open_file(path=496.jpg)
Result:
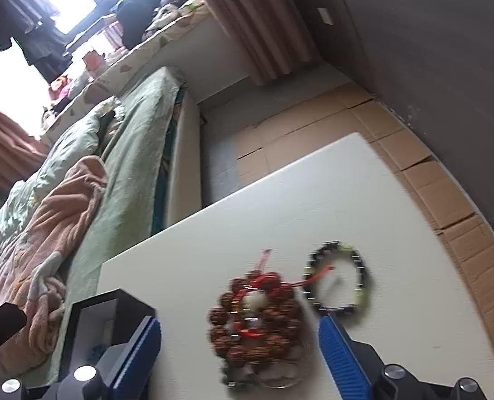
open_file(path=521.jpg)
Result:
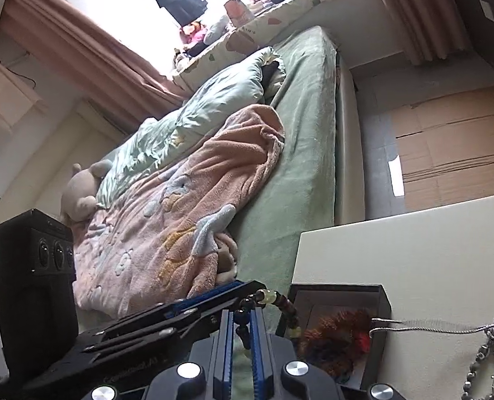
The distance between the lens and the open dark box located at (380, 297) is 222 millimetres.
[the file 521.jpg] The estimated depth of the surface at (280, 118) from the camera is 759 millimetres.
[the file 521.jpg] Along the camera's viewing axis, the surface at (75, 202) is 1431 millimetres out.
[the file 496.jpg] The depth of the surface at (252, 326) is 211 millimetres.
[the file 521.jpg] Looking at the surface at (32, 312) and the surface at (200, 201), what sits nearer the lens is the surface at (32, 312).
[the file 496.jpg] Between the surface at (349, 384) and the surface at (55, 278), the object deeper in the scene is the surface at (55, 278).
